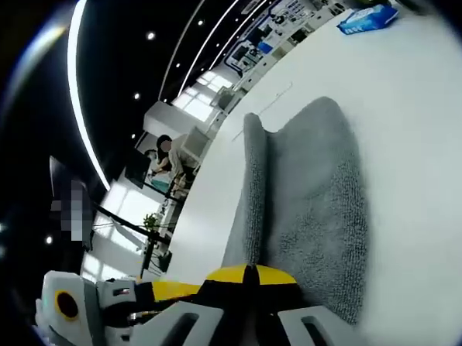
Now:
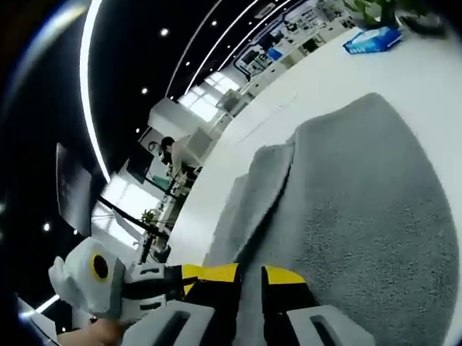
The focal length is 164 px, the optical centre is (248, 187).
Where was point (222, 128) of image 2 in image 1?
[217, 126]
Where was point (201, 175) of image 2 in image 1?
[198, 175]
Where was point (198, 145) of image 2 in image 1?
[196, 145]
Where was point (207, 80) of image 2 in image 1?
[199, 81]
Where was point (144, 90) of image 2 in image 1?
[136, 96]
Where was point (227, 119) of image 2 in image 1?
[222, 117]
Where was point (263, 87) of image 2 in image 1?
[256, 81]
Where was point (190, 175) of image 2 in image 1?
[189, 176]
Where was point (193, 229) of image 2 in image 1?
[193, 233]
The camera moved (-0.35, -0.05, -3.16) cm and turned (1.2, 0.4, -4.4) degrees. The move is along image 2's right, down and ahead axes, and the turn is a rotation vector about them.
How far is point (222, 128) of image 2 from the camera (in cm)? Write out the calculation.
In image 1: (217, 126)
Lens distortion: small
With the camera's turn undone = (217, 126) rotated by (-1.2, -0.4, 4.4) degrees = (221, 128)
Disparity in x = 221 - 222 = -1 px, too small to triangulate
Estimated depth ≈ 303.3 cm
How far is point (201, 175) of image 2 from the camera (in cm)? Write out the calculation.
In image 1: (198, 175)
Lens distortion: small
With the camera's turn undone = (198, 175) rotated by (-1.2, -0.4, 4.4) degrees = (198, 175)
Disparity in x = 198 - 201 = -3 px, too small to triangulate
Estimated depth ≈ 92.2 cm
